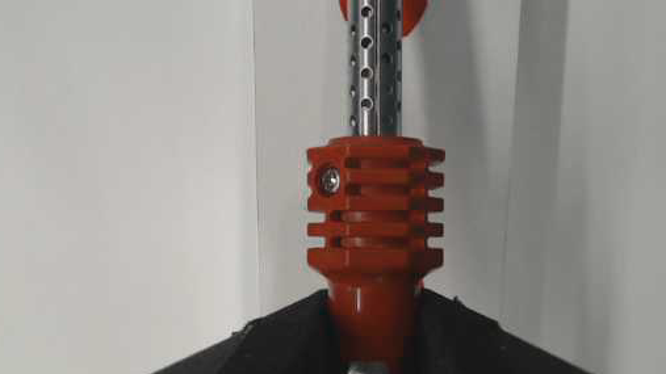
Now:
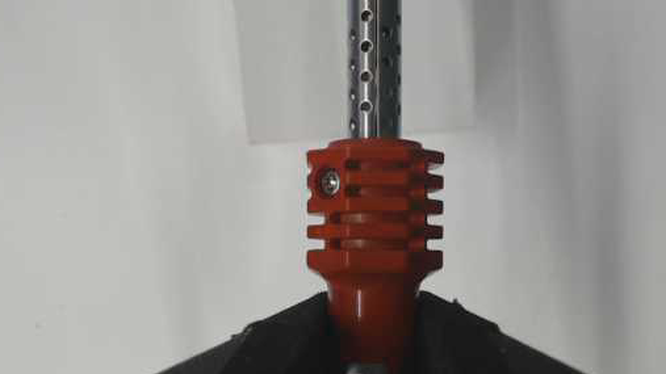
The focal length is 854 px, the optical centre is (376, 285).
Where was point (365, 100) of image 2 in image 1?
moved
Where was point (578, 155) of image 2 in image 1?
out of view
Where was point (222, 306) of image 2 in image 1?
out of view
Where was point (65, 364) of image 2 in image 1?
out of view
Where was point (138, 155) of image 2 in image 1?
out of view
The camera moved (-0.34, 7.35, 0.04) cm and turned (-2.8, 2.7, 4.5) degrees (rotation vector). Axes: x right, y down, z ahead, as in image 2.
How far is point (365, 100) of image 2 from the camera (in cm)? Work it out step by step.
Same point in image 1: it moved, so can't triangulate
Depth by eye: about 15.0 cm
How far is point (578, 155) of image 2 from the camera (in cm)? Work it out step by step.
Same point in image 1: out of view, so can't triangulate
Depth by eye: about 23.1 cm
